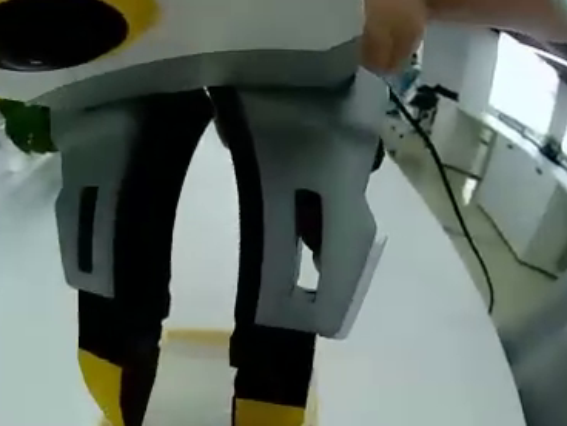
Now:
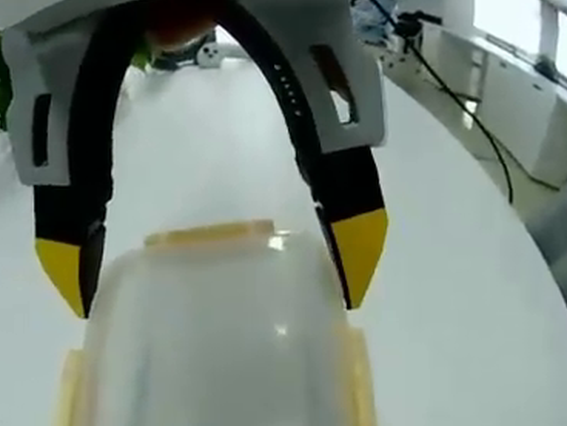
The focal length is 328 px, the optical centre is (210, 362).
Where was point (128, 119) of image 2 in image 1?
hidden
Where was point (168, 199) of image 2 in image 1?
[189, 269]
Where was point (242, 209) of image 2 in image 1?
hidden
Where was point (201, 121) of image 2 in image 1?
[225, 189]
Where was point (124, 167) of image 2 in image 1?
hidden
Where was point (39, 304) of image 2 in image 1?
[57, 345]
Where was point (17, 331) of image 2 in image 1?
[33, 365]
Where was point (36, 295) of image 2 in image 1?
[55, 335]
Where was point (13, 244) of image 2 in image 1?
[33, 275]
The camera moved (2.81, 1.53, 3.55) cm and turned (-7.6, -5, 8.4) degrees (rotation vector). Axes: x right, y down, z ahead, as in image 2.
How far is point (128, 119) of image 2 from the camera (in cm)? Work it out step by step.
Match in image 1: hidden, so can't triangulate
Depth by eye ≈ 39.6 cm
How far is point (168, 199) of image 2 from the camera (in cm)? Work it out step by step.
Match in image 1: (189, 269)
Lens distortion: too large to triangulate
Depth by eye ≈ 27.3 cm
